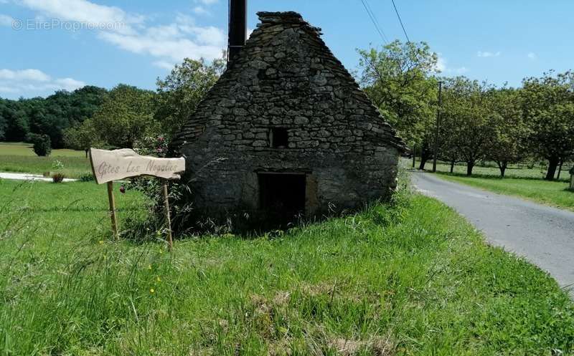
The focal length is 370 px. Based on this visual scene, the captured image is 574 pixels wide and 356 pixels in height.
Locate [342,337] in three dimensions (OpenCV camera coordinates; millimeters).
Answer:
(515, 1475, 3395)

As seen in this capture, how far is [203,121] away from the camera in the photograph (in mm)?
9359

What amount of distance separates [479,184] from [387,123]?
16759 millimetres

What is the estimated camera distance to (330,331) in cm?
346

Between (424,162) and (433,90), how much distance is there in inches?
628

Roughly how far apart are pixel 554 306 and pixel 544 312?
1.01ft

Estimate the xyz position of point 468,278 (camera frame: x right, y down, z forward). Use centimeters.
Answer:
(251, 140, 506)

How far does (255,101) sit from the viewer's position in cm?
925

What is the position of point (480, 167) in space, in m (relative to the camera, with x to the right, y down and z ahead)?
(28.26, -1.47, 53.59)

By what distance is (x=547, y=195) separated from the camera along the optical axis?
1535 centimetres

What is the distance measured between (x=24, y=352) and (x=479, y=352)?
3.83 metres

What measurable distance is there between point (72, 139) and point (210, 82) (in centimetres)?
4334

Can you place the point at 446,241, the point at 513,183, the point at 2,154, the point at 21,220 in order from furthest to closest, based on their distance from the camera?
the point at 2,154, the point at 513,183, the point at 446,241, the point at 21,220

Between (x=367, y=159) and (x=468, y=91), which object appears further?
(x=468, y=91)

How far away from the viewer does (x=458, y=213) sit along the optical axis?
10789mm

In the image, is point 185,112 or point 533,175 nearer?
point 185,112

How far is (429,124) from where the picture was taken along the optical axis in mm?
34250

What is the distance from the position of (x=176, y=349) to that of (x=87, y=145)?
162 ft

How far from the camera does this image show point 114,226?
539 cm

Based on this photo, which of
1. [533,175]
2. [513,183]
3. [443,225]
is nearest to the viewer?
[443,225]

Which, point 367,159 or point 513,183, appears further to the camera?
point 513,183

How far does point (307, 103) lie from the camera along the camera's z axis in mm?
9156

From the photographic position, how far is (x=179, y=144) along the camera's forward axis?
9.30 meters
